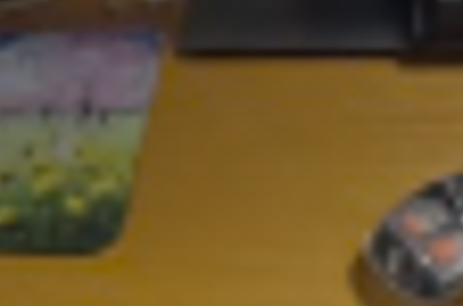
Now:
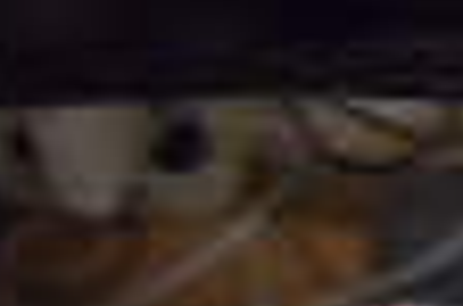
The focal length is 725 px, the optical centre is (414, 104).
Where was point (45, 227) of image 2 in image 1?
out of view
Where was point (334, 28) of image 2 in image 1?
out of view
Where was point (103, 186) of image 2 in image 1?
out of view
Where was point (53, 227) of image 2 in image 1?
out of view
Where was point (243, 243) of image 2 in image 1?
out of view
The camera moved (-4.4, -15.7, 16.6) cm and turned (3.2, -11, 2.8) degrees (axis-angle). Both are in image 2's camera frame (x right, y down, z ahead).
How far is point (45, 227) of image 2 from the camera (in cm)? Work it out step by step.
Match in image 1: out of view, so can't triangulate
Depth ≈ 46.5 cm
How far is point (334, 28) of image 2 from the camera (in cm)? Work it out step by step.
Match in image 1: out of view, so can't triangulate
Depth ≈ 24.6 cm
